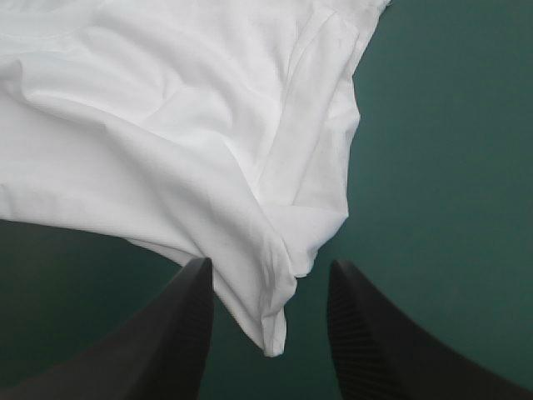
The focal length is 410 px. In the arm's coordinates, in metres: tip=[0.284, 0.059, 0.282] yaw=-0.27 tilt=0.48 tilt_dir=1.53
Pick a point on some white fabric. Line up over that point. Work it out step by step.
White fabric: at (184, 128)
Spot straight below the gripper: (292, 253)
Gap right in the picture ≈ -0.089 m
Gap up in the picture ≈ 0.093 m
Picture right, in the arm's axes = (cos(yaw), sin(yaw)) = (cos(-0.27), sin(-0.27)) = (0.964, -0.267)
Picture up, in the arm's axes = (-sin(yaw), cos(yaw)) = (0.267, 0.964)
Move = gap right * picture right + gap up * picture up = -0.089 * (0.964, -0.267) + 0.093 * (0.267, 0.964) = (-0.061, 0.113) m
Goal = tip + move = (0.284, 0.059) + (-0.061, 0.113) = (0.223, 0.172) m
Length of the move = sqrt((-0.061)^2 + 0.113^2) = 0.128 m
Already lined up (within 0.02 m)? 0.128 >= 0.02, so no
